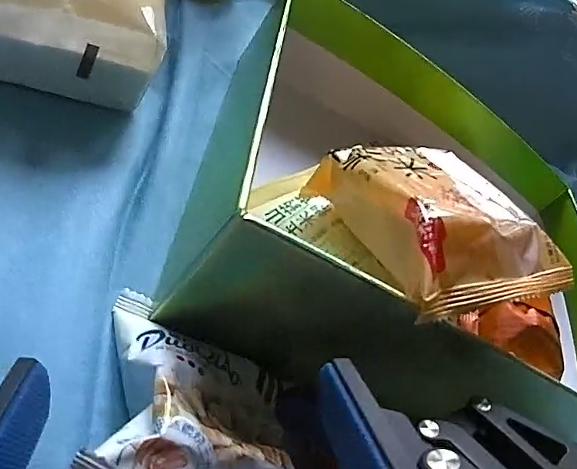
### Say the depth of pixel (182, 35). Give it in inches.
Depth: 10.3 inches.

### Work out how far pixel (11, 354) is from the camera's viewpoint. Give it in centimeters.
Looks like 12.3 centimeters.

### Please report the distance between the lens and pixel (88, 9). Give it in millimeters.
Around 160 millimeters.

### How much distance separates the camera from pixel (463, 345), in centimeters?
It's about 14.7 centimeters away.

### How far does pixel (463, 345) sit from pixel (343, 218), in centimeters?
Roughly 6.1 centimeters.

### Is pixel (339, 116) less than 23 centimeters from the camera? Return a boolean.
False

